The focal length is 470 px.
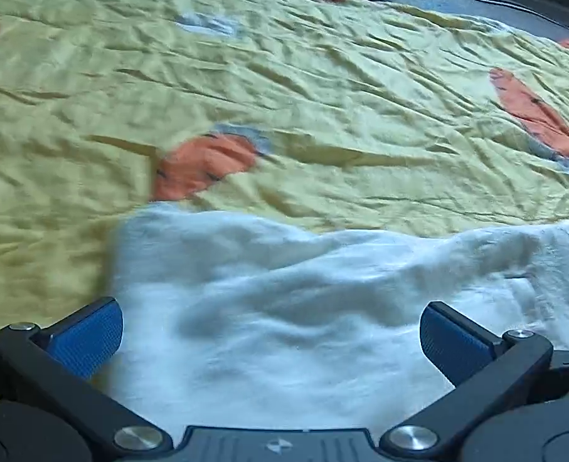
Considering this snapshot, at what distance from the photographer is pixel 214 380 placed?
154 millimetres

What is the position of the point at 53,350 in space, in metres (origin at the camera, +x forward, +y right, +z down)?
(0.098, -0.054, 0.029)

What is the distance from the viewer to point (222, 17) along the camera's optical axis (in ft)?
1.525

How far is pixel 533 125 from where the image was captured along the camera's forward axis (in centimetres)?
41.3

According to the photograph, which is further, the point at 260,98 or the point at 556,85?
the point at 556,85

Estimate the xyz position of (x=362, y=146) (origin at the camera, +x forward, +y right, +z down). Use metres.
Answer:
(0.319, 0.054, -0.058)

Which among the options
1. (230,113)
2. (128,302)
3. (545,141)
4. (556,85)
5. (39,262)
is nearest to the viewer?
(128,302)

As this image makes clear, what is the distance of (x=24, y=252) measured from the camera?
0.659 ft

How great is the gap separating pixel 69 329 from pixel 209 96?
0.262m

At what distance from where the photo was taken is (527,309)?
194 millimetres

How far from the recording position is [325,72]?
39.8cm

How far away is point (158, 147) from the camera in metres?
0.273

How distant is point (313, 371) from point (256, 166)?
0.152 meters

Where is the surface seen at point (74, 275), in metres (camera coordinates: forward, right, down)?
(0.200, -0.096, 0.022)

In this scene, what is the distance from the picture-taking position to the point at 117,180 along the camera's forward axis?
0.249 meters

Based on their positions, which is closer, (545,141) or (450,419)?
(450,419)

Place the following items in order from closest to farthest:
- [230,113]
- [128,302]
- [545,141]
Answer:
[128,302] → [230,113] → [545,141]

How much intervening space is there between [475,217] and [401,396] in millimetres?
164

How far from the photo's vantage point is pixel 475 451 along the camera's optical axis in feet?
0.193

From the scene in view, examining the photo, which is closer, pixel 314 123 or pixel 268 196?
pixel 268 196

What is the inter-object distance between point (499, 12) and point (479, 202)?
0.868 meters

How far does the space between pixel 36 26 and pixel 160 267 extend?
0.349 metres

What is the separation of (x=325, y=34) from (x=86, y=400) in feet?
1.529
